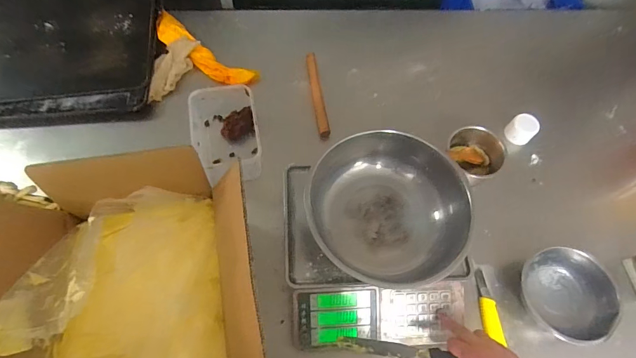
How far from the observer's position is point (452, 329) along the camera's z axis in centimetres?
65.5

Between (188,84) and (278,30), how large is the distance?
27.4 cm

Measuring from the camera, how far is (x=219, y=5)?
2205mm

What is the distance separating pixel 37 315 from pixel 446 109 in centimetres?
96.3

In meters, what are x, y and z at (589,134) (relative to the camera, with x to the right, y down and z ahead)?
(0.697, -0.113, 0.938)

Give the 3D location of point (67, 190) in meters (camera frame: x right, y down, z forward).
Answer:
(-0.415, 0.018, 0.604)

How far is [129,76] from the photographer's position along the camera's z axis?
3.072 ft

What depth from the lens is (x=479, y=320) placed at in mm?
736

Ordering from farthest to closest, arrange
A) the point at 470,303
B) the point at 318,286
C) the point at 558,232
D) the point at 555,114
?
the point at 555,114, the point at 558,232, the point at 470,303, the point at 318,286

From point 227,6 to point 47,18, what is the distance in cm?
133.4

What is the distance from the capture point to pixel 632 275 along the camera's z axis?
30.59 inches

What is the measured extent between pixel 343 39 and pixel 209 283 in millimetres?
688

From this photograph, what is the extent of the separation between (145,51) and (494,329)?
1.06 meters

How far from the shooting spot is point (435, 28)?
1008mm

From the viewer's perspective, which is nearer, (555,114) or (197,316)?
(197,316)

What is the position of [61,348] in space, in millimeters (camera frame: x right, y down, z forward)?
(-390, 257, 554)

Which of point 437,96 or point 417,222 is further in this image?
point 437,96

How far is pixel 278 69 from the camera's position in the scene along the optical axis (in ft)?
3.13

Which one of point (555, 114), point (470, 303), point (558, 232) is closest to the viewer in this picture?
point (470, 303)

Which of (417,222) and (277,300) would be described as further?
(277,300)

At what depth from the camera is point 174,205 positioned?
614 mm

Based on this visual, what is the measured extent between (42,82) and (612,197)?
150.3 centimetres

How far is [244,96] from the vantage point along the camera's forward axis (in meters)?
0.92
